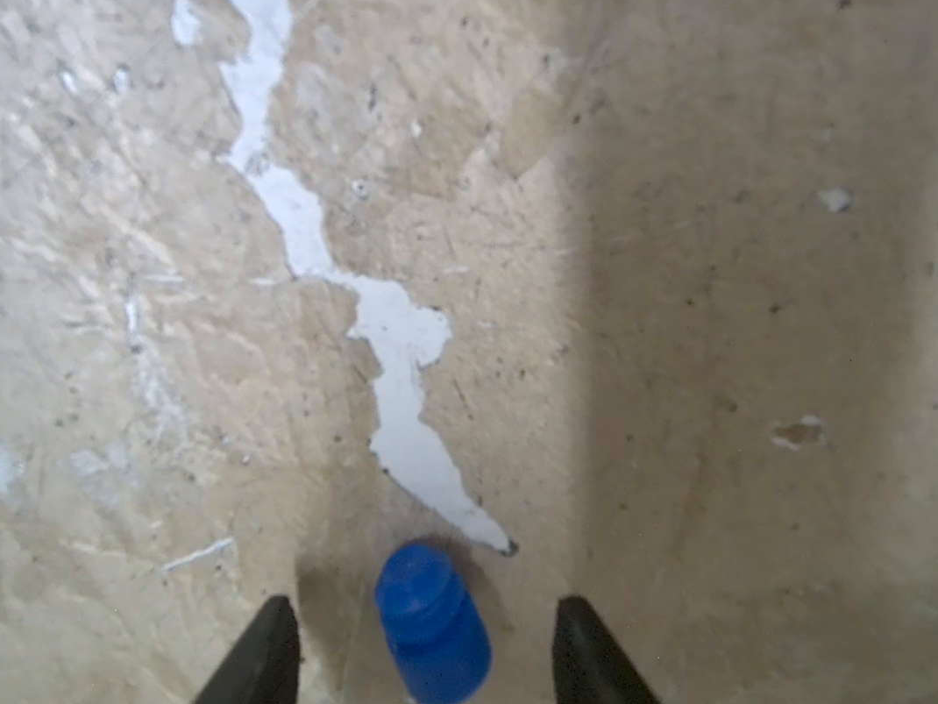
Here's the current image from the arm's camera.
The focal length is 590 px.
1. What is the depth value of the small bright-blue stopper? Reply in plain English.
9 centimetres.
